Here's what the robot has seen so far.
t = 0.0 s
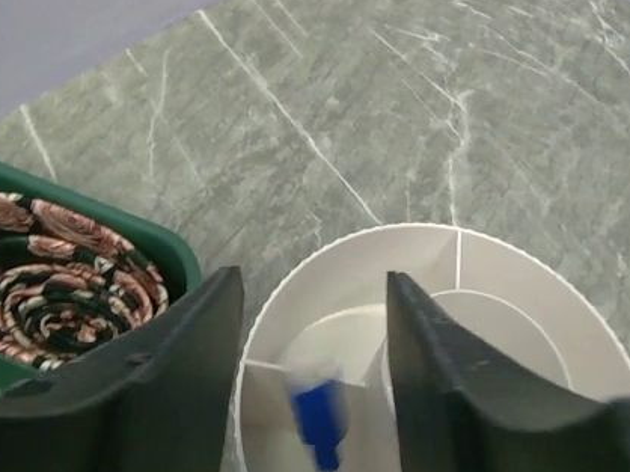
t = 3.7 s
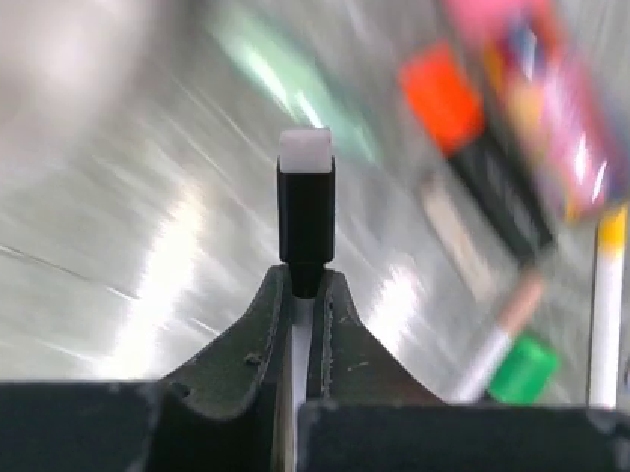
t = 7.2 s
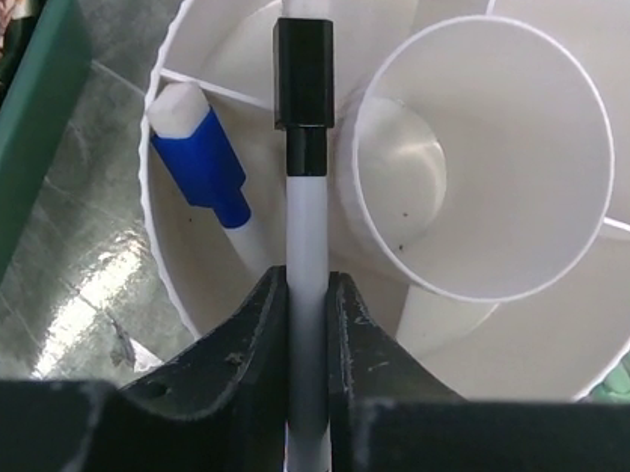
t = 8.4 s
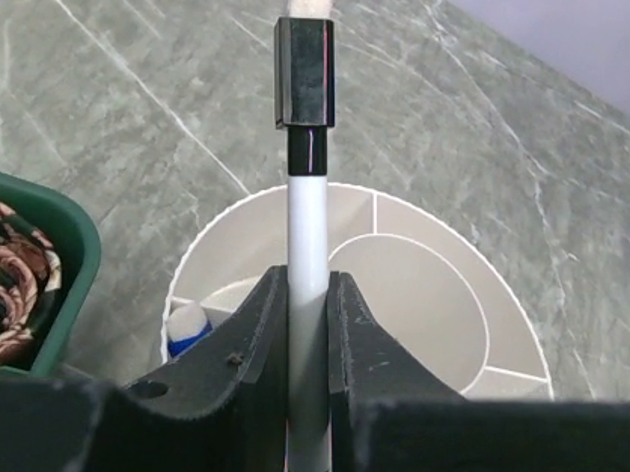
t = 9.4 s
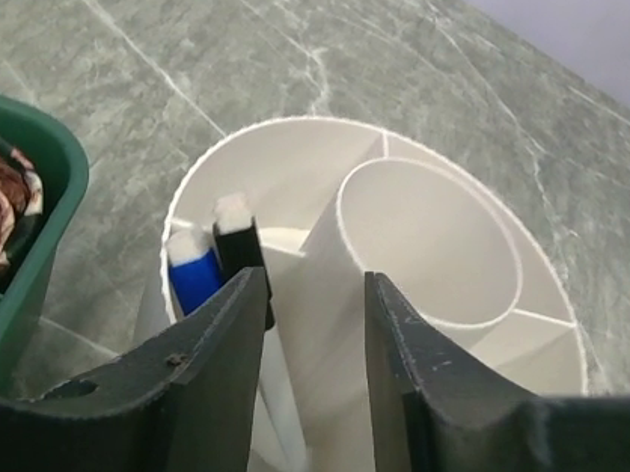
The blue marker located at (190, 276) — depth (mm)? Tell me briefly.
Around 166 millimetres.
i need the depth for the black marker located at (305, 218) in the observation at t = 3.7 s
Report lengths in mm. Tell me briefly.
Somewhere near 128 millimetres.
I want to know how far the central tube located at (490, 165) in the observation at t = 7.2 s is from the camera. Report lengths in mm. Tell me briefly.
Somewhere near 185 millimetres.
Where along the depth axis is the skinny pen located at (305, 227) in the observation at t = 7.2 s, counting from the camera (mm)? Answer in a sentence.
The depth is 124 millimetres.
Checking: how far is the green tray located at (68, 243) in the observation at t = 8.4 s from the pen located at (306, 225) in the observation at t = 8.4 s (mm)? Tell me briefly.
Looks like 124 millimetres.
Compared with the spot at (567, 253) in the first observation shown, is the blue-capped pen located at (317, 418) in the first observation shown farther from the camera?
no
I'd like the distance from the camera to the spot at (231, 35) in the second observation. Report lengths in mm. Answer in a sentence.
It's roughly 244 millimetres from the lens.
